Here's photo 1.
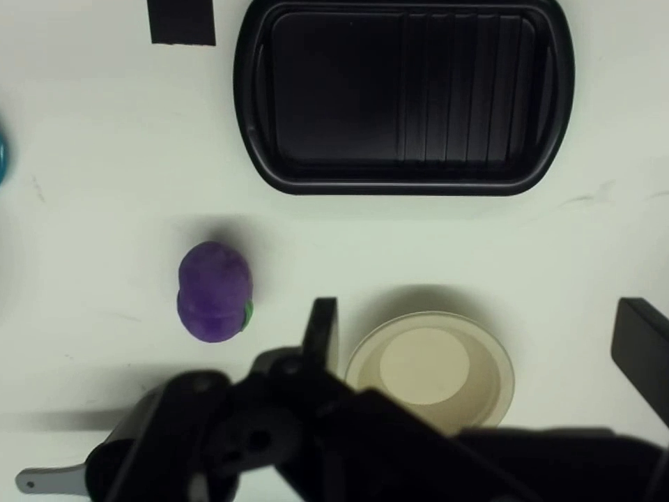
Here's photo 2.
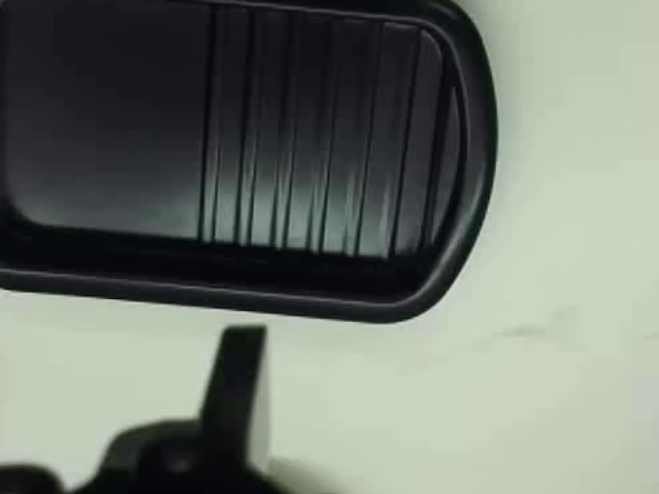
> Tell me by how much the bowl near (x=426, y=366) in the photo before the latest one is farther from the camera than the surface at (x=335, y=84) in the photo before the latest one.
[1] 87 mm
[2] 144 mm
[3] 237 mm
[1]
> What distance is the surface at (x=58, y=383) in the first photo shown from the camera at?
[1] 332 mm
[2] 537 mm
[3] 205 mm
[2]
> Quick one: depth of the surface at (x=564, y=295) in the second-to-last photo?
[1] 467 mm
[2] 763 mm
[1]
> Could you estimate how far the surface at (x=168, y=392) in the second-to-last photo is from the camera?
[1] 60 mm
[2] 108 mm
[2]
